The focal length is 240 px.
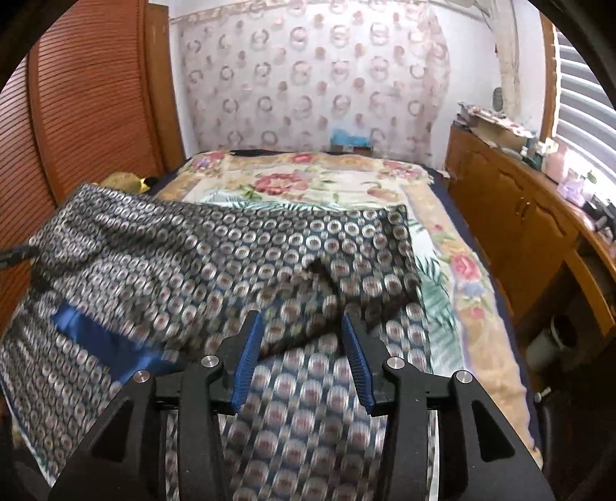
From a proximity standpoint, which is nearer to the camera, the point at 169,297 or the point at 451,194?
the point at 169,297

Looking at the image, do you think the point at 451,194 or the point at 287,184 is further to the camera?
the point at 451,194

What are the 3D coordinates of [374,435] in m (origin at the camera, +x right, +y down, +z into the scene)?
(0.047, 0.118, 0.118)

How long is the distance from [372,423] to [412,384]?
3.70 inches

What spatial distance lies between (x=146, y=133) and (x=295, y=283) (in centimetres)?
135.4

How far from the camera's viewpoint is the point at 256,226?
0.286 m

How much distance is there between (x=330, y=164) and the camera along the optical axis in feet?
3.945

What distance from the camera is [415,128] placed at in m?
1.603

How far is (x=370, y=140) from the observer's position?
1767mm

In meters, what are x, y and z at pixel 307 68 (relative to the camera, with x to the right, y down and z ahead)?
(0.044, -1.492, 1.464)

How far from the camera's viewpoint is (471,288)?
54.1 centimetres

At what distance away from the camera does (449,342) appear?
171mm

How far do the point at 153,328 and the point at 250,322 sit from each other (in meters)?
0.149

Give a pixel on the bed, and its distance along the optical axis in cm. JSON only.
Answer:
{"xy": [474, 293], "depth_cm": 52.8}

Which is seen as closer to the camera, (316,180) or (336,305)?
(336,305)

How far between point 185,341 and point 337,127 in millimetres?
1994

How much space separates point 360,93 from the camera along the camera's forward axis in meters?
1.539

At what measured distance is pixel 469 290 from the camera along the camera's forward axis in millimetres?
539
